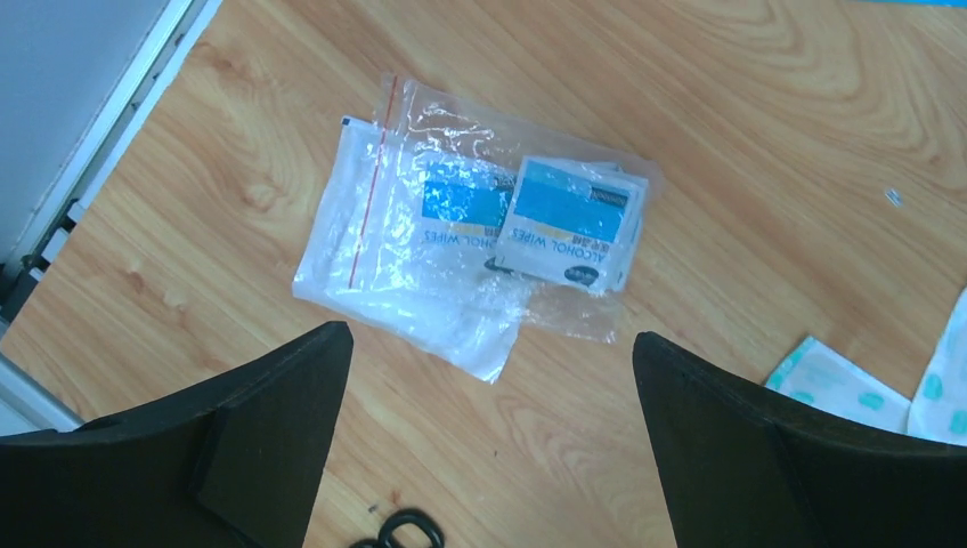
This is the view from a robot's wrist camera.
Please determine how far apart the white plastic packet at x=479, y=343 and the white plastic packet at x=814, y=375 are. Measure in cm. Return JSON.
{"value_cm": 15.8}
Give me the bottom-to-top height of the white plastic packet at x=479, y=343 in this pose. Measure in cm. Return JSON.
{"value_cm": 1.7}
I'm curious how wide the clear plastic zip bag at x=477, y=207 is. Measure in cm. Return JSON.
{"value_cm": 11.9}
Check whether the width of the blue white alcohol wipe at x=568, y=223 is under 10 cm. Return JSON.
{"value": true}
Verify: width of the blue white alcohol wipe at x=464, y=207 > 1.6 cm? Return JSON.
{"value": true}
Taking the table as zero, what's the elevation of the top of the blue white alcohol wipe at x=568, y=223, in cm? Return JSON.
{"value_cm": 2.4}
